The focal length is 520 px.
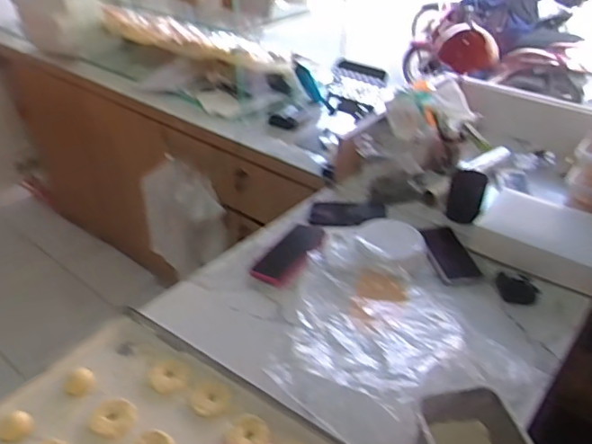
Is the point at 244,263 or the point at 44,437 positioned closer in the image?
the point at 44,437

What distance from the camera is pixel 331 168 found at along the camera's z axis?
4.132 ft

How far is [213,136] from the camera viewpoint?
1.450 m

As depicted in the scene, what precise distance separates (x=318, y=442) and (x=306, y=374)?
0.339 feet

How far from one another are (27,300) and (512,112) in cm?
186.6

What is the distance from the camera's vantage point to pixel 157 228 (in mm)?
1761

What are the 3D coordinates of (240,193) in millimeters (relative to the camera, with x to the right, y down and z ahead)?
(-158, -81, 1489)

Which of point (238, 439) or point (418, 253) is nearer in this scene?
point (238, 439)

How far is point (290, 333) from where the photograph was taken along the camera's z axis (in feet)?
2.767

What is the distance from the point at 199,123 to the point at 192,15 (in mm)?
628

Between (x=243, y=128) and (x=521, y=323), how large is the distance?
2.876 feet

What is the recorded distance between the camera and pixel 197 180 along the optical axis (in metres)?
1.579

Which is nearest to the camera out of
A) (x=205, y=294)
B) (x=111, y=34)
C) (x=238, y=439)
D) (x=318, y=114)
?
(x=238, y=439)

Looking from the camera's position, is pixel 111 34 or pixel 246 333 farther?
pixel 111 34

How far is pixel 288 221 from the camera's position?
110.5cm

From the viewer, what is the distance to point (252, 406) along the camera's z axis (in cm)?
72.9

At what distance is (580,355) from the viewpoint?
1.066m

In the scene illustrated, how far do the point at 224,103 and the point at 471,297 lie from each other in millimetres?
1000

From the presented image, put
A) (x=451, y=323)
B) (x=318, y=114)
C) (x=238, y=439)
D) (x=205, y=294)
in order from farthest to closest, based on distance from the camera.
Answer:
(x=318, y=114) > (x=205, y=294) > (x=451, y=323) > (x=238, y=439)

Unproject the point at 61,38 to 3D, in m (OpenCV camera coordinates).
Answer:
(-0.869, -0.682, 1.938)

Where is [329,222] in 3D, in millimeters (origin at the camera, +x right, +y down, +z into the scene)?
(71, 1, 1099)

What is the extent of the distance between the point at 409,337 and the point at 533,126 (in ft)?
2.520

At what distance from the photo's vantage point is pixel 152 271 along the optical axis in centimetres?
213.7
